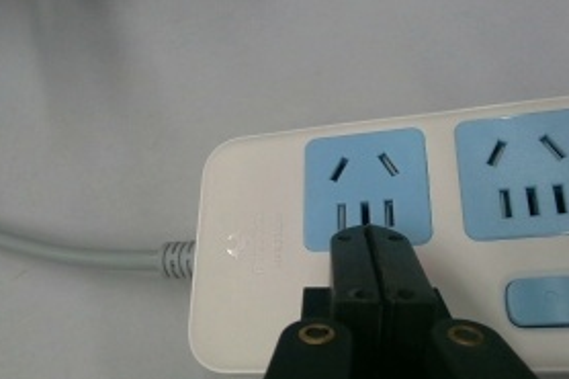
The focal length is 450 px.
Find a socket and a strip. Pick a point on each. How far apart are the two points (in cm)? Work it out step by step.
Socket: at (363, 179), depth ≈ 12.3 cm
Strip: at (246, 291), depth ≈ 12.1 cm
Difference in the image plane ≈ 4.4 cm
Depth difference = 12.3 − 12.1 = 0.2 cm
Distance = √(difference in the image plane² + depth difference²) = √(4.4² + 0.2²) = 4.4 cm
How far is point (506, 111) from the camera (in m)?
0.120
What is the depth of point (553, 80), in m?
0.151
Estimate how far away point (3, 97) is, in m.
0.214
